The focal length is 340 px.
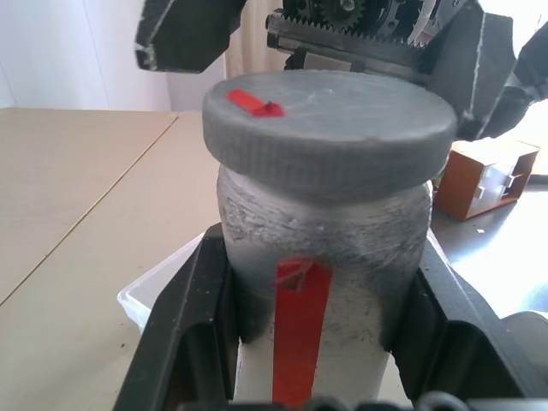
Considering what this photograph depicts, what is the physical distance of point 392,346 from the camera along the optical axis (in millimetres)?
78

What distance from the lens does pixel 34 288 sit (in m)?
0.28

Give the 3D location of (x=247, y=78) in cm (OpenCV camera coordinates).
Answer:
(-0.6, -2.7, 7.0)

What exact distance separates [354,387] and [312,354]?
0.063 feet

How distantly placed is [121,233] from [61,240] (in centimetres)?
5.7

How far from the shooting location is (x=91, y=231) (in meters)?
0.35

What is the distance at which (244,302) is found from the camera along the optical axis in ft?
0.23

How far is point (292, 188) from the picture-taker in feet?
0.18

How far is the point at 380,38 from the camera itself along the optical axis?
0.372 feet

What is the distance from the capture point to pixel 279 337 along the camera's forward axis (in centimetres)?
6.8

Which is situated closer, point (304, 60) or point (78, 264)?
point (304, 60)

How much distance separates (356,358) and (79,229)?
13.89 inches

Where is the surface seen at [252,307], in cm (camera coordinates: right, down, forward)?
(-0.5, 2.1, 7.0)

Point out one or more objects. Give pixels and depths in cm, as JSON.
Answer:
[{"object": "red strip", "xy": [300, 330], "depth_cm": 6.6}]

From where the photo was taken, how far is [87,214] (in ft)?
1.22

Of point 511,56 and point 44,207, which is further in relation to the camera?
point 44,207

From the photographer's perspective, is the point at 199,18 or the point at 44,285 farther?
the point at 44,285
